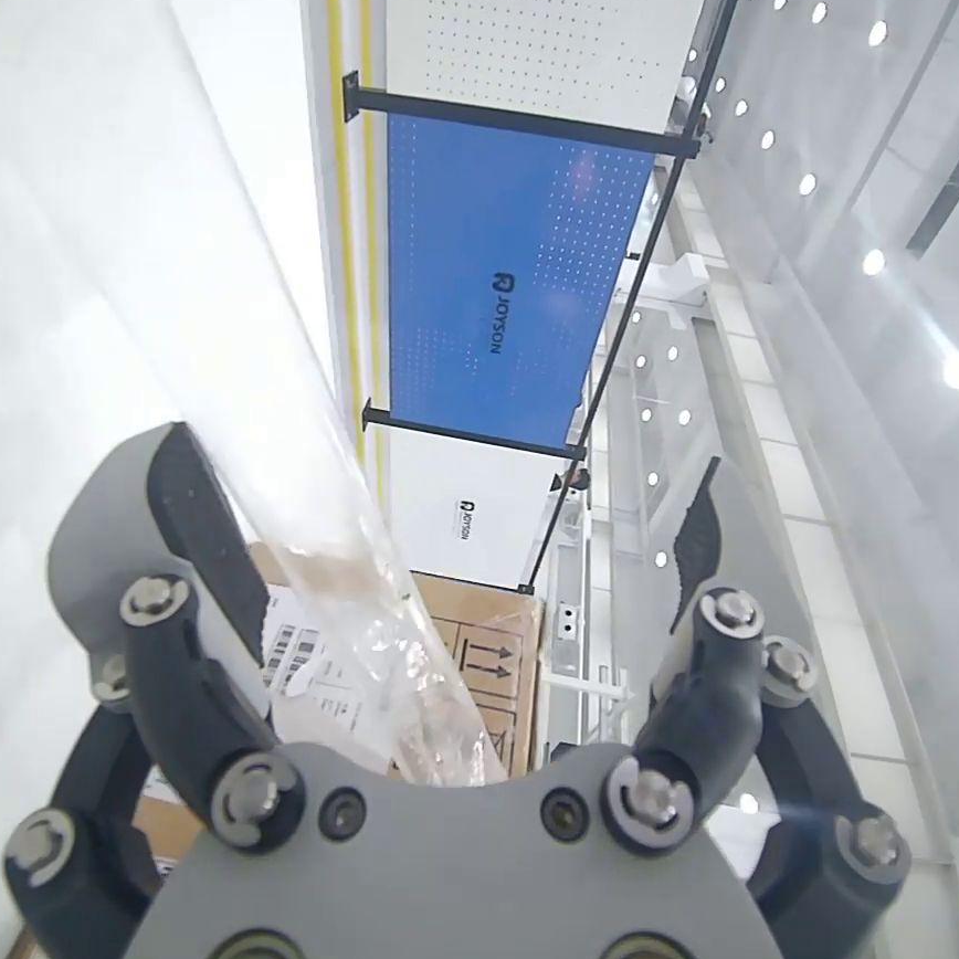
- the blue panel physical width: 0.89 m
- the blue panel depth value: 2.00 m
